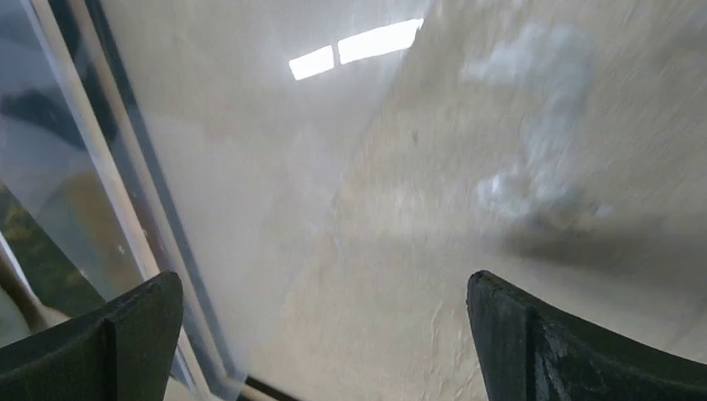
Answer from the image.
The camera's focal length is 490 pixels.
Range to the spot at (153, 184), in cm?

The camera sees the spot at (153, 184) at a depth of 26.4cm.

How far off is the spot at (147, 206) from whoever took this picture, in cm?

The camera is separated from the spot at (147, 206) by 28.0cm.

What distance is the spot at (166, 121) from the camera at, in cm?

The spot at (166, 121) has a depth from the camera of 23.0cm.

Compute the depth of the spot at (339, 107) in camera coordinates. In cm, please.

The spot at (339, 107) is at a depth of 16.8cm.

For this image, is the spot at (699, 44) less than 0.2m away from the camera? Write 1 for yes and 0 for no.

1

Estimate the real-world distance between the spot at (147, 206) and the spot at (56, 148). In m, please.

The distance of the spot at (147, 206) from the spot at (56, 148) is about 0.090m.

